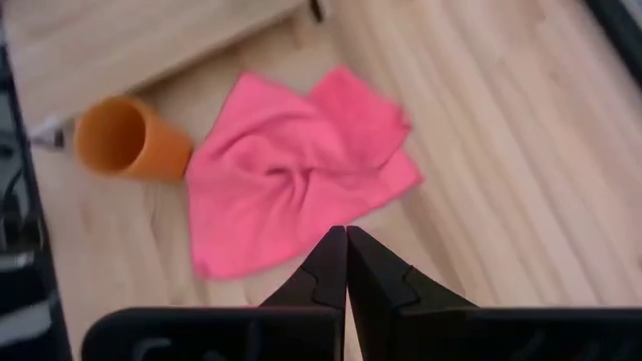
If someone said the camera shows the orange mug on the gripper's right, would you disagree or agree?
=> Disagree
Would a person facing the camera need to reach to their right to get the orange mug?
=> Yes
